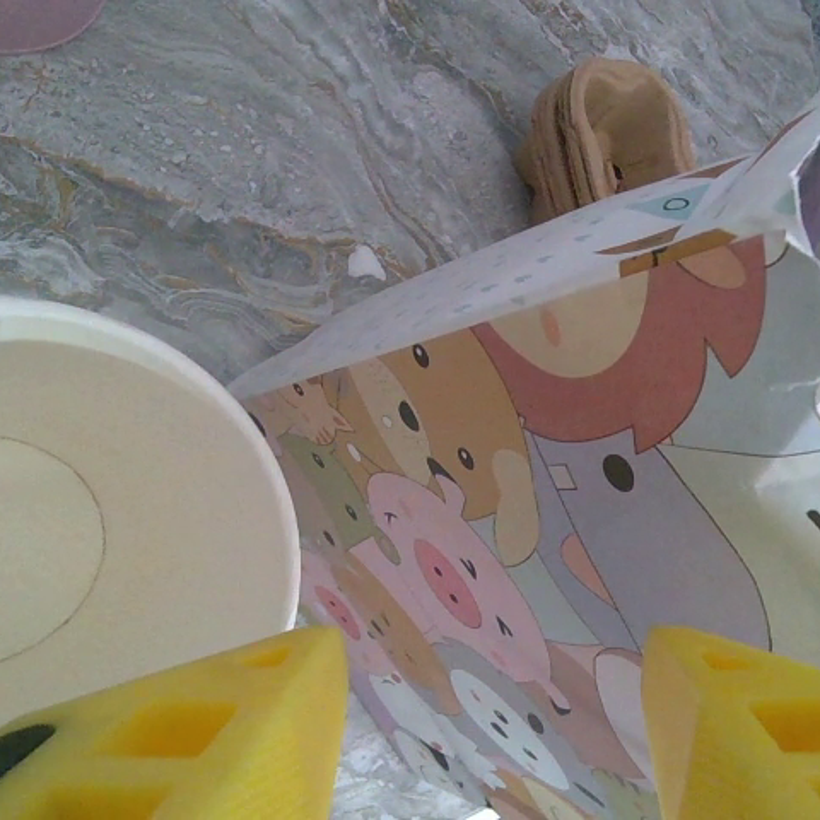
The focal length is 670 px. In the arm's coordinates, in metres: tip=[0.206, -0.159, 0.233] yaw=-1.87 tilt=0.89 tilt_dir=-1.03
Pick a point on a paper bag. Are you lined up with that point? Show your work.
Paper bag: pixel (600, 431)
Spot straight below the gripper: (136, 575)
Offset right in the picture ≈ 0.026 m
Offset up in the picture ≈ 0.034 m
Picture right, in the arm's axes = (cos(yaw), sin(yaw)) = (cos(-1.87), sin(-1.87)) = (-0.295, -0.956)
Picture up, in the arm's axes = (-sin(yaw), cos(yaw)) = (0.956, -0.295)
Move = offset right × picture right + offset up × picture up = 0.026 × (-0.295, -0.956) + 0.034 × (0.956, -0.295) = (0.025, -0.035) m
Target = tip + move = (0.206, -0.159) + (0.025, -0.035) = (0.231, -0.194) m
Length of the move = √(0.025² + (-0.035)²) = 0.043 m
Lined up (within 0.02 m)? 0.043 ≥ 0.02, so no
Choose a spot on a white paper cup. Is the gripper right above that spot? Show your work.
White paper cup: pixel (113, 530)
Spot straight below the gripper: (136, 575)
Offset right in the picture ≈ -0.023 m
Offset up in the picture ≈ 0.018 m
Picture right, in the arm's axes = (cos(yaw), sin(yaw)) = (cos(-1.87), sin(-1.87)) = (-0.295, -0.956)
Picture up, in the arm's axes = (-sin(yaw), cos(yaw)) = (0.956, -0.295)
Move = offset right × picture right + offset up × picture up = -0.023 × (-0.295, -0.956) + 0.018 × (0.956, -0.295) = (0.024, 0.017) m
Target = tip + move = (0.206, -0.159) + (0.024, 0.017) = (0.230, -0.142) m
Length of the move = √(0.024² + 0.017²) = 0.029 m
Lined up (within 0.02 m)? 0.029 ≥ 0.02, so no
